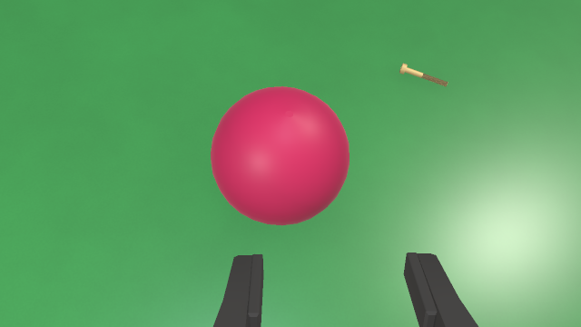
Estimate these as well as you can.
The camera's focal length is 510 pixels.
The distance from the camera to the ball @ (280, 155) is 180 millimeters.
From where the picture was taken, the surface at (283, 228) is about 223 millimeters away.
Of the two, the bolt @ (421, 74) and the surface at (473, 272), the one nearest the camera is the surface at (473, 272).
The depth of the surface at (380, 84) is 276 millimeters.
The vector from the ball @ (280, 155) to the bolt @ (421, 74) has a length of 132 millimeters.
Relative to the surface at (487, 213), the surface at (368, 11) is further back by 65 millimeters.
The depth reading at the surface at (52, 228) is 209 millimeters.
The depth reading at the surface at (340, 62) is 281 millimeters.
